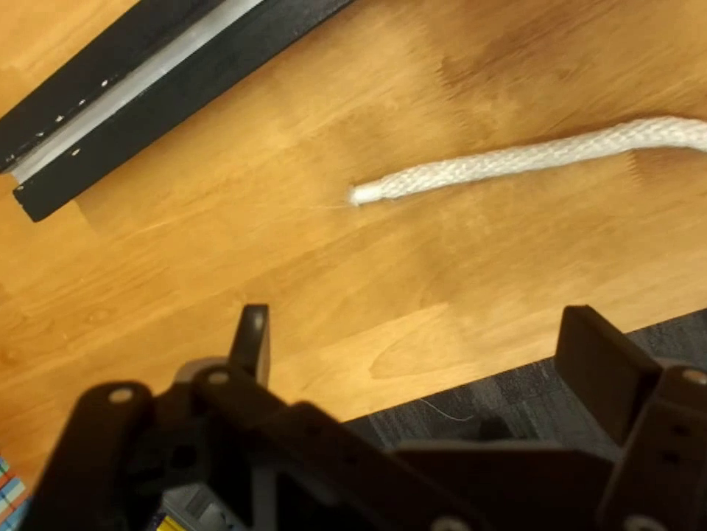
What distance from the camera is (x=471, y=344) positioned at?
414 mm

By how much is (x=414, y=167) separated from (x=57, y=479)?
1.051ft

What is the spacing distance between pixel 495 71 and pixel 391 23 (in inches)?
2.82

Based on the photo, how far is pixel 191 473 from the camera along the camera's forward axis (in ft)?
0.367

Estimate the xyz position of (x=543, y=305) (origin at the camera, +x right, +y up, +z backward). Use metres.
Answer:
(0.134, -0.029, -0.393)

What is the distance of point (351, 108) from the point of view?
1.206ft

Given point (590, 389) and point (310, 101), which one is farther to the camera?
point (310, 101)

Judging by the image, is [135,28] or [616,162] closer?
[135,28]

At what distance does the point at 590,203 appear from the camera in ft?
1.191

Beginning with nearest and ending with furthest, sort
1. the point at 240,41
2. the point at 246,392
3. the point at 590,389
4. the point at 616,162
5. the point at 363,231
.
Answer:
the point at 246,392, the point at 590,389, the point at 240,41, the point at 616,162, the point at 363,231

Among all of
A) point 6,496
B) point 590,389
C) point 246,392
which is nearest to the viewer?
point 246,392

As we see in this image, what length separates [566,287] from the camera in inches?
15.19

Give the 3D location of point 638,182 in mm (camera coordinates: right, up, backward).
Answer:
(178, 52, -354)

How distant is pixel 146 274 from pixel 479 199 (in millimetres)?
273

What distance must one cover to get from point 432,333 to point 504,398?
3.131 feet

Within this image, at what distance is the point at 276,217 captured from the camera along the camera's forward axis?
0.405 m

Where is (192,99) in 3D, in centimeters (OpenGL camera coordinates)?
(-9.9, 10.2, -32.7)

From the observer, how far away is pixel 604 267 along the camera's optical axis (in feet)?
1.234

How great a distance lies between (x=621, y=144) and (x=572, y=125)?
0.031 metres

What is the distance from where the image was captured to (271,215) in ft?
1.329

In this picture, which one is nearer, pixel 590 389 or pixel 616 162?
pixel 590 389

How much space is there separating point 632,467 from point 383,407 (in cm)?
37.4

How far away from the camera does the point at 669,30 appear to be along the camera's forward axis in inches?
12.69
